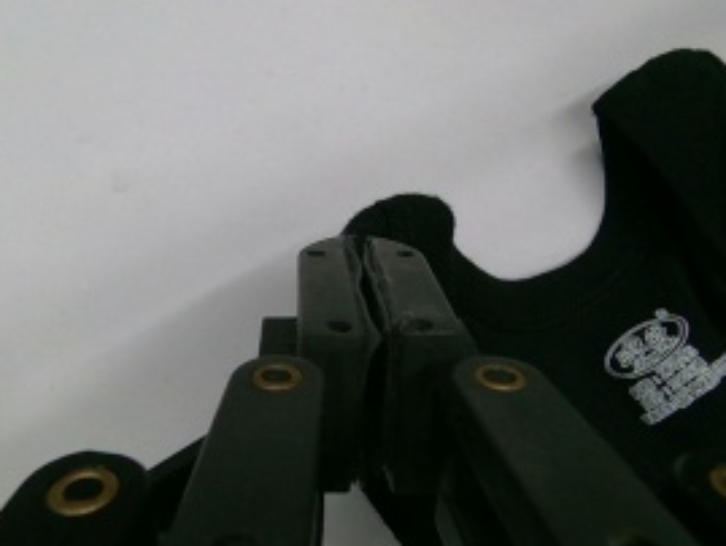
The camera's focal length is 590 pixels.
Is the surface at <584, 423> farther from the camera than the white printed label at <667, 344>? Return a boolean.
false
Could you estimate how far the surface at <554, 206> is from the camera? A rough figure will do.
Estimated at 19 cm.
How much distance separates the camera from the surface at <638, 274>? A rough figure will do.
Estimated at 18 cm.
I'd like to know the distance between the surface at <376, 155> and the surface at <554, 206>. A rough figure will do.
That's roughly 6 cm.
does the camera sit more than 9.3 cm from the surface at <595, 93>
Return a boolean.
true
